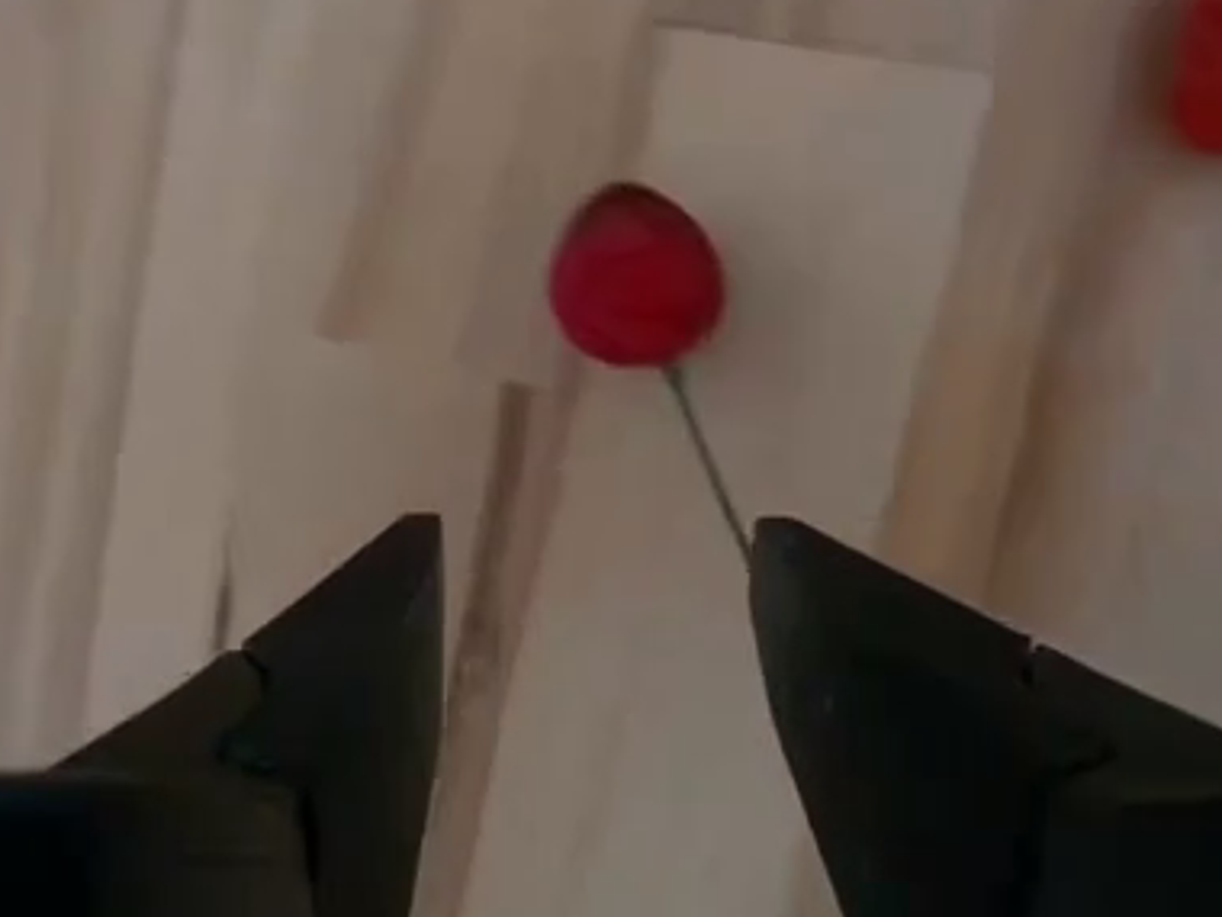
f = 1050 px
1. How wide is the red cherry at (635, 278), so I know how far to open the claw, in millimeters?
23 millimeters, roughly.
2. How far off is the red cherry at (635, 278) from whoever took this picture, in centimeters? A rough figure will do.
Around 13 centimeters.
